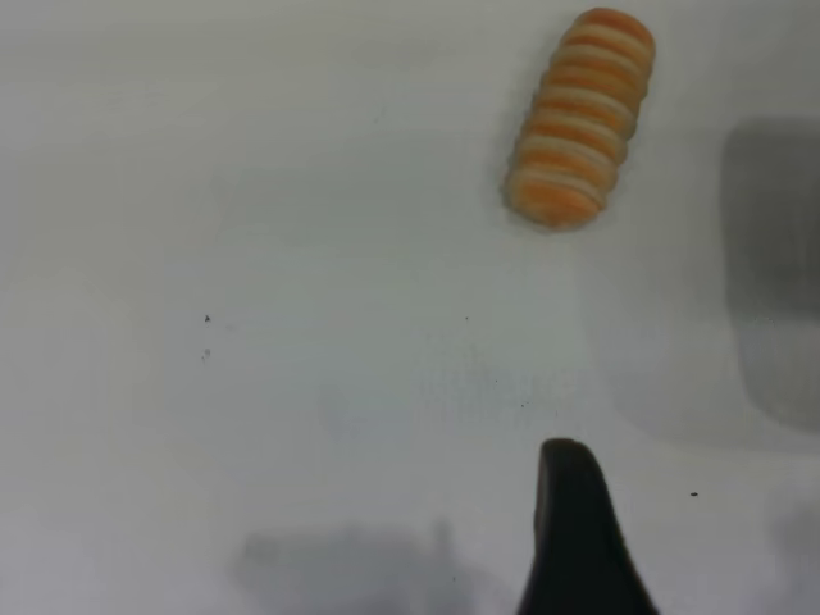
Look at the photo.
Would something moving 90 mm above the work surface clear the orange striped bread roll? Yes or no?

yes

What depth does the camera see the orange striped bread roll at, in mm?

466

